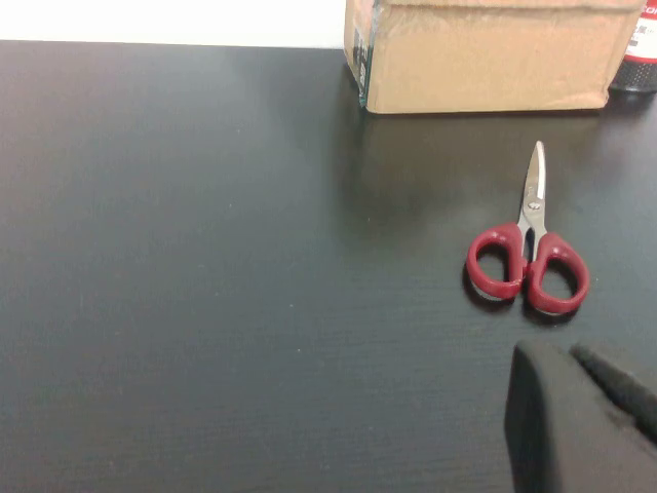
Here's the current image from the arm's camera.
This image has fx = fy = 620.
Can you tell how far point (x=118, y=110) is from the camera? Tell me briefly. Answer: Point (x=118, y=110) lies at roughly 44.6 cm from the camera.
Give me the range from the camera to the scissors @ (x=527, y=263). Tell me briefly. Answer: In this image, the depth of the scissors @ (x=527, y=263) is roughly 34.2 cm.
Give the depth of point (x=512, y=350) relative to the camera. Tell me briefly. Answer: The camera is separated from point (x=512, y=350) by 30.3 cm.
